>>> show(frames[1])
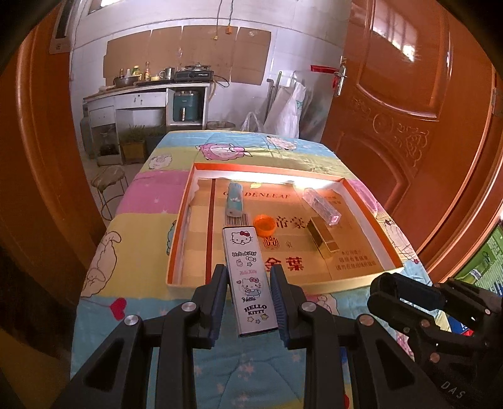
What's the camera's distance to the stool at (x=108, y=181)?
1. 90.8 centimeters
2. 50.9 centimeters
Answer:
1
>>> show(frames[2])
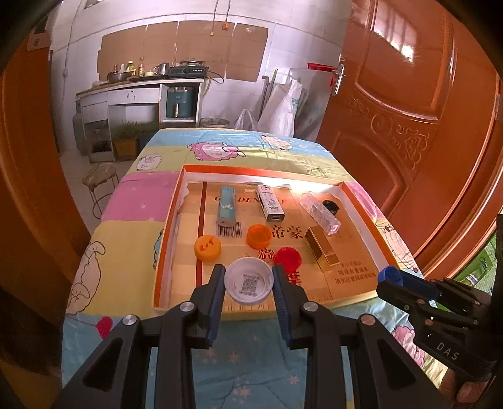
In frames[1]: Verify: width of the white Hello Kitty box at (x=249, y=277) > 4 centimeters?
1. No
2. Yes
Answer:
1
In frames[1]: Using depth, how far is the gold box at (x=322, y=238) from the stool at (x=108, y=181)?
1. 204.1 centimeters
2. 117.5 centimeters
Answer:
2
